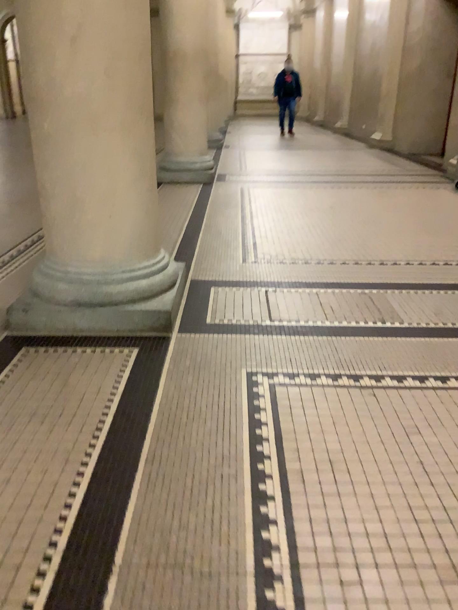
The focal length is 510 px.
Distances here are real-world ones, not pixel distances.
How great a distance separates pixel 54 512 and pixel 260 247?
2504 mm

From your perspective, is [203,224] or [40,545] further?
[203,224]

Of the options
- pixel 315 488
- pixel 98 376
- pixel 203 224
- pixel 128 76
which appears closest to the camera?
pixel 315 488

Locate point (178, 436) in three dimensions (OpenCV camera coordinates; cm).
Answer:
(-15, 43, 157)

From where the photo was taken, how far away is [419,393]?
5.99 ft

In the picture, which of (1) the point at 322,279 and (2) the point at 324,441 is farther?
(1) the point at 322,279

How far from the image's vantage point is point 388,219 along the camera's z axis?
437 cm

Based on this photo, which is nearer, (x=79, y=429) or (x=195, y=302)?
(x=79, y=429)

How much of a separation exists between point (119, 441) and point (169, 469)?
0.70 ft

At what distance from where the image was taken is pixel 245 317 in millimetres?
2410

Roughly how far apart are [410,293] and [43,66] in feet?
6.71

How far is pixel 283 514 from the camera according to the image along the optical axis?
4.22 feet

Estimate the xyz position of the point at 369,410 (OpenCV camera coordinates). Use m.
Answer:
(0.48, 0.38, 1.73)

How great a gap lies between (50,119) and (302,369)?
4.62 ft

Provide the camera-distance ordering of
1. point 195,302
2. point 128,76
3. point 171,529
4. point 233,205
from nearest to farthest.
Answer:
point 171,529 → point 128,76 → point 195,302 → point 233,205

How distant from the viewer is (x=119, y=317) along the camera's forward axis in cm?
221

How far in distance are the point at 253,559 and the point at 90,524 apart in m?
0.40

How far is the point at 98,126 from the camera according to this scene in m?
2.03

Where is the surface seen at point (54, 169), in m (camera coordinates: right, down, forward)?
(-0.72, -0.54, 2.11)

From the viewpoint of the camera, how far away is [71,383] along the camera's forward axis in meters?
1.85

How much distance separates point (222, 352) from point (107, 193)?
2.71 feet

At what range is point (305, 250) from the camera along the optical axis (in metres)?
3.50

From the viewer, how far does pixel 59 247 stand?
2.26 meters
